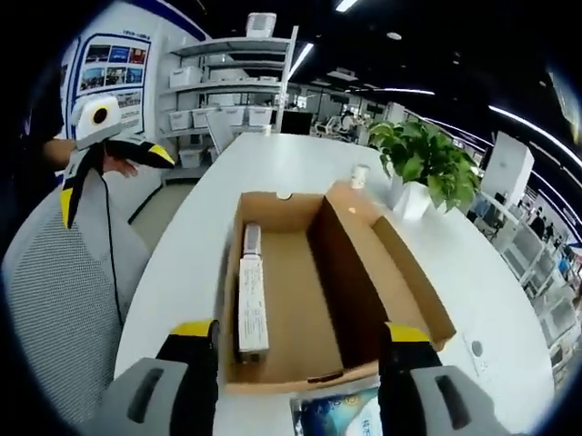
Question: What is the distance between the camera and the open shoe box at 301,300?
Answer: roughly 10.5 inches

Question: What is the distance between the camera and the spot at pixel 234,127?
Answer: roughly 71.3 inches

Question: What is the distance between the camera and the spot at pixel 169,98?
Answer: roughly 58.0 inches

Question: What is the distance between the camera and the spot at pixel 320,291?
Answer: roughly 11.3 inches

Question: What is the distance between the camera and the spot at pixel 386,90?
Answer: roughly 169.5 inches

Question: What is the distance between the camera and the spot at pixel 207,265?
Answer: roughly 11.4 inches

